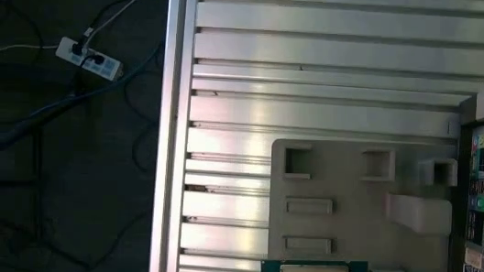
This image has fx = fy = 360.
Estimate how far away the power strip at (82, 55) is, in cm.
128.3
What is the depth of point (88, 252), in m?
1.281
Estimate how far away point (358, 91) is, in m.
0.446
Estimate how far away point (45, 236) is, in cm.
128.4
